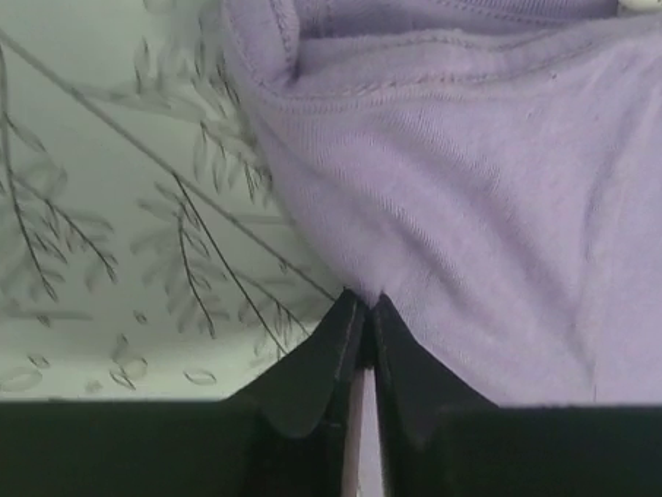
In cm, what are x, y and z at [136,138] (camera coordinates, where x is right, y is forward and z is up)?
(-3.7, 11.3, 2.1)

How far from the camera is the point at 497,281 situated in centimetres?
14.9

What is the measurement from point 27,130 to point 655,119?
149mm

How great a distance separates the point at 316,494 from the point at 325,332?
57mm

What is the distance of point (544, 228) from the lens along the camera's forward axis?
0.483ft

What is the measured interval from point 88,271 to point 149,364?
3.0 centimetres

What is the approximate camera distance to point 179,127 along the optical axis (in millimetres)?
114

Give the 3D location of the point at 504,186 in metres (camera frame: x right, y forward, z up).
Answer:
(0.042, 0.134, 0.015)

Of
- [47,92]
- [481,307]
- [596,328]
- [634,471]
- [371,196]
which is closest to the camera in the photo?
[634,471]

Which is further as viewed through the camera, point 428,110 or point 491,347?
point 491,347

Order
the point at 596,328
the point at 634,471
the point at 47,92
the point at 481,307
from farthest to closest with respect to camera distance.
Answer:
1. the point at 596,328
2. the point at 481,307
3. the point at 47,92
4. the point at 634,471

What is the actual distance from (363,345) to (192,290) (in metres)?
0.048

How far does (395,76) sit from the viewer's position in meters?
0.110

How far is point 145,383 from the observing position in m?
0.142

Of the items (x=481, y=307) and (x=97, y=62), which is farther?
(x=481, y=307)

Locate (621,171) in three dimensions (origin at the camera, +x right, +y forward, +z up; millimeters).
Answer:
(80, 152, 21)

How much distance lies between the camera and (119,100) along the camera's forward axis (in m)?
0.108

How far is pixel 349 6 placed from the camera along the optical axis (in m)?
0.111

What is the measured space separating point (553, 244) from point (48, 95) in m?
0.123

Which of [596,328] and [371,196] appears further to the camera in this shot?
[596,328]

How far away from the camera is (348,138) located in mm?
115

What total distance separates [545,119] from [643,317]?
0.331ft

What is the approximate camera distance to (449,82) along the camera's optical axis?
0.114 meters
